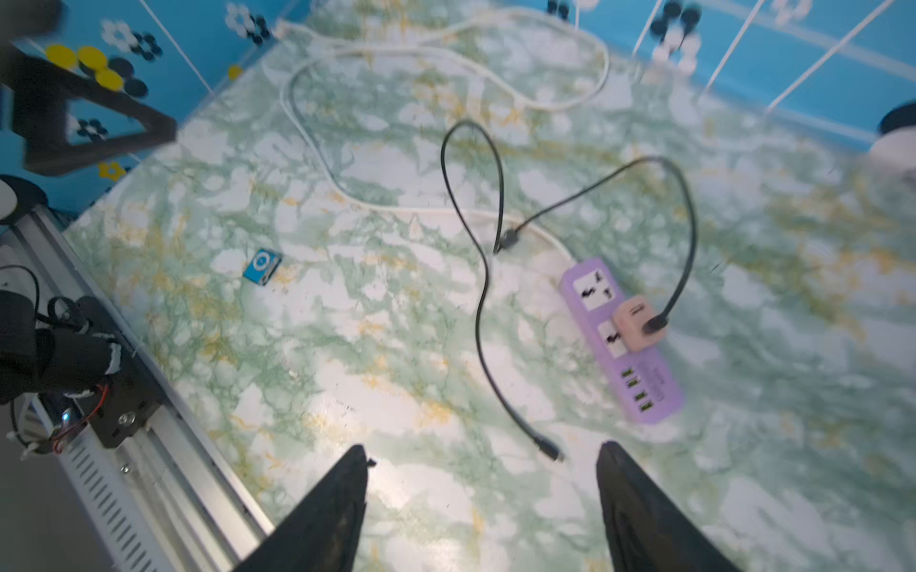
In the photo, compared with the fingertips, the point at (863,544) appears lower.
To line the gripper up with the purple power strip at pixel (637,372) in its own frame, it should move 156 mm to the right and 128 mm down.
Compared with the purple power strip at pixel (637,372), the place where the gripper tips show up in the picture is lower.
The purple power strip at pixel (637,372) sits 313 mm from the camera.
